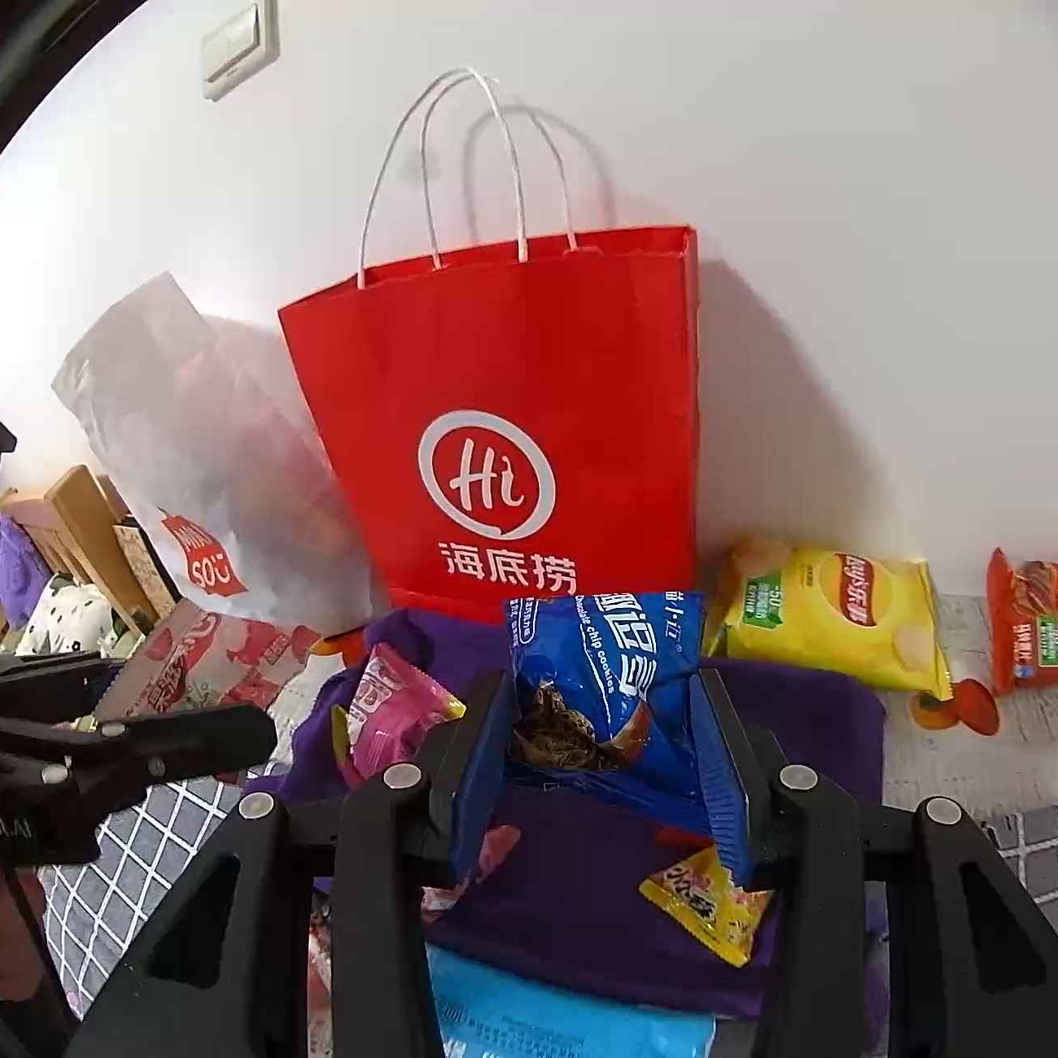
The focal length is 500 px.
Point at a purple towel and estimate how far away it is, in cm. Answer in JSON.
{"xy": [561, 912], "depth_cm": 21.8}
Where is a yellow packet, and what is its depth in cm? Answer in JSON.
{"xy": [697, 890], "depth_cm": 19.8}
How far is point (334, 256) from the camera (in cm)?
28.5
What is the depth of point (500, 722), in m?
0.10
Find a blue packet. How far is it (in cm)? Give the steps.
Position in the image: (601, 666)
Endpoints: (605, 594), (606, 790)
Size in pixels = √((606 - 605)² + (790 - 594)²) = 196 px
Physical size ≈ 4.7 cm
Distance = focal length × physical size / size in pixels = 500 × 4.7 / 196 = 12.0 cm
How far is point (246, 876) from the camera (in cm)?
4.7
